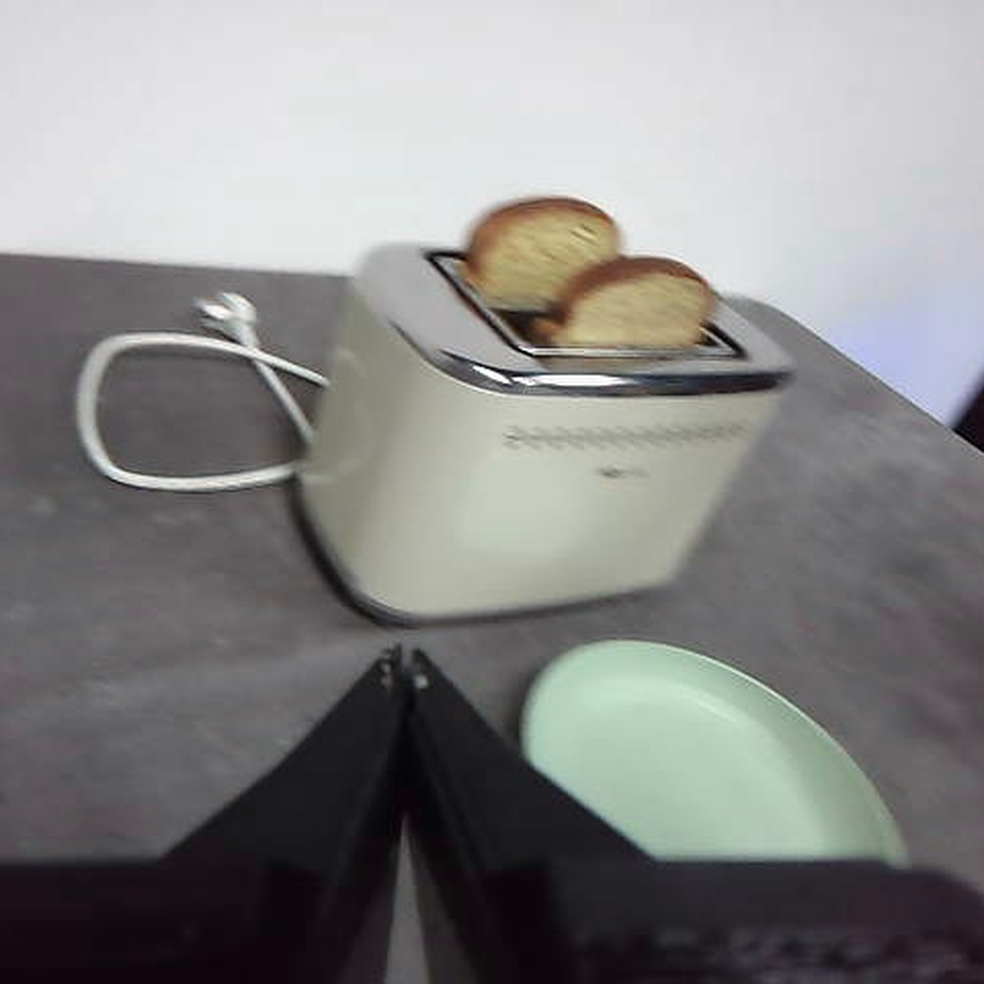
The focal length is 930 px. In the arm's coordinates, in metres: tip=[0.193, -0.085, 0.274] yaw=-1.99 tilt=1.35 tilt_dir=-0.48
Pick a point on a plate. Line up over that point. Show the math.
Plate: at (695, 761)
Going straight down, the gripper lands: below the picture
Error right in the picture: about 0.230 m
Error up in the picture: about 0.247 m
Picture right, in the arm's axes = (cos(yaw), sin(yaw)) = (cos(-1.99), sin(-1.99)) = (-0.407, -0.913)
Picture up, in the arm's axes = (-sin(yaw), cos(yaw)) = (0.913, -0.407)
Move = error right * picture right + error up * picture up = 0.230 * (-0.407, -0.913) + 0.247 * (0.913, -0.407) = (0.132, -0.311) m
Target = tip + move = (0.193, -0.085) + (0.132, -0.311) = (0.325, -0.396) m
Length of the move = sqrt(0.132^2 + (-0.311)^2) = 0.338 m
Lined up before moving (within 0.02 m)? 0.338 >= 0.02, so no
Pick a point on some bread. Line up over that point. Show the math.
Bread: at (628, 306)
Going straight down, the gripper lands: below the picture
Error right in the picture: about 0.131 m
Error up in the picture: about 0.346 m
Picture right, in the arm's axes = (cos(yaw), sin(yaw)) = (cos(-1.99), sin(-1.99)) = (-0.407, -0.913)
Picture up, in the arm's axes = (-sin(yaw), cos(yaw)) = (0.913, -0.407)
Move = error right * picture right + error up * picture up = 0.131 * (-0.407, -0.913) + 0.346 * (0.913, -0.407) = (0.263, -0.260) m
Target = tip + move = (0.193, -0.085) + (0.263, -0.260) = (0.456, -0.345) m
Length of the move = sqrt(0.263^2 + (-0.260)^2) = 0.370 m
Lined up before moving (within 0.02 m)? 0.370 >= 0.02, so no
